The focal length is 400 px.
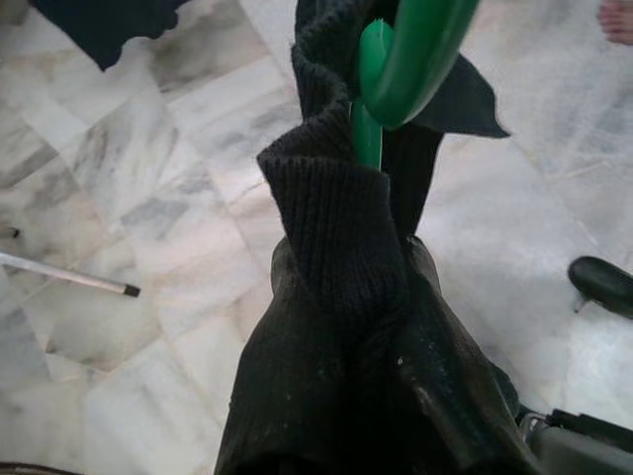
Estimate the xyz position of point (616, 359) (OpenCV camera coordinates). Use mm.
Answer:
(473, 190, 628)

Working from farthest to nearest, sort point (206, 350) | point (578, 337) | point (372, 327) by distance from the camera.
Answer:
point (206, 350)
point (578, 337)
point (372, 327)

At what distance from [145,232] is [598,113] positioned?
0.95 meters

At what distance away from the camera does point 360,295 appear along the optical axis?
60mm

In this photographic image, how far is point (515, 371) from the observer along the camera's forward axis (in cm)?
65.7

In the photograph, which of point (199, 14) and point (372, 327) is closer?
point (372, 327)

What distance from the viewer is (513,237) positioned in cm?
70.5

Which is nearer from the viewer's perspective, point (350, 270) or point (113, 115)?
point (350, 270)

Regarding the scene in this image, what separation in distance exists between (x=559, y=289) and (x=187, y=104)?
88.5 cm

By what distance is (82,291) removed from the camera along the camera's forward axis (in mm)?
925

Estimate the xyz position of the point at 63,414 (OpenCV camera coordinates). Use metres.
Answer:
(-0.561, 0.386, 0.878)

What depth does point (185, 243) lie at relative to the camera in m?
0.89

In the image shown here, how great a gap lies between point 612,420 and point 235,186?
0.80 metres

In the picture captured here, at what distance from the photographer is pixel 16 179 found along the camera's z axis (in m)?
1.05

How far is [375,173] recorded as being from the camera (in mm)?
61

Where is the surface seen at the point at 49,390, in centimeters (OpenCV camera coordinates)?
(-60.4, 34.1, 89.6)

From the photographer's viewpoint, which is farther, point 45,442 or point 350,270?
point 45,442

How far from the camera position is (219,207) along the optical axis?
2.920ft

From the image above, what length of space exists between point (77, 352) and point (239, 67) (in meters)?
0.76

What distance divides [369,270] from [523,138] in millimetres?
803

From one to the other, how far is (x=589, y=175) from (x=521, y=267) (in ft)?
0.67

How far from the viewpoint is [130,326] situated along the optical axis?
88.0cm

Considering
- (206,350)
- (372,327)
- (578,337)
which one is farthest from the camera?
(206,350)
